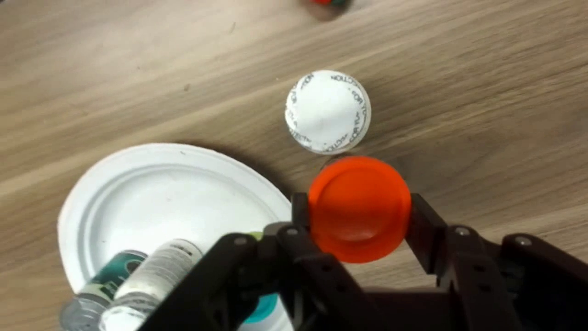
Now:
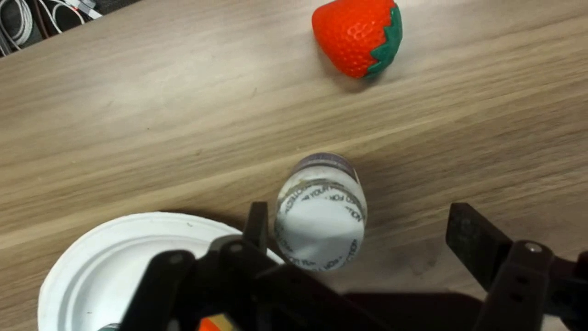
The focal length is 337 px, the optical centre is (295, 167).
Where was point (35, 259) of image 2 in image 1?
[50, 196]
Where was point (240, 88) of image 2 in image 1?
[221, 23]
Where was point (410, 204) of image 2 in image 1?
[382, 125]
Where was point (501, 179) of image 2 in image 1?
[463, 97]
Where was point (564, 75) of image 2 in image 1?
out of view
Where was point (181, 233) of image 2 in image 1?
[176, 162]
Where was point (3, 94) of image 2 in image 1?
[1, 42]
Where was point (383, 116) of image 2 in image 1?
[354, 42]
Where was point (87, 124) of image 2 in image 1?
[82, 67]
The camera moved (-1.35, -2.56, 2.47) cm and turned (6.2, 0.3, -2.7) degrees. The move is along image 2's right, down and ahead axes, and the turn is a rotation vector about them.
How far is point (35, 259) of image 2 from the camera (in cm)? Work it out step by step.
In image 1: (50, 196)
Lens distortion: small
Without the rotation = (50, 196) rotated by (-6.2, -0.3, 2.7) degrees = (42, 221)
Disparity in y = 221 - 259 = -38 px
Pixels from centre = 221 - 167 = 54 px
Depth = (focal length * move down - pixels from centre * move ahead) / disparity = (337 * (-2.56) - 54 * 2.47) / (-38) = (-862.72 - 133.38) / (-38) = -996.1 / (-38) = 26.2 cm
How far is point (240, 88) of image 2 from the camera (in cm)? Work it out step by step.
In image 1: (221, 23)
Lens distortion: small
Without the rotation = (221, 23) rotated by (-6.2, -0.3, 2.7) degrees = (228, 61)
Disparity in y = 61 - 88 = -27 px
Pixels from centre = 61 - 167 = -106 px
Depth = (focal length * move down - pixels from centre * move ahead) / disparity = (337 * (-2.56) - (-106) * 2.47) / (-27) = (-862.72 - (-261.82)) / (-27) = -600.9 / (-27) = 22.3 cm
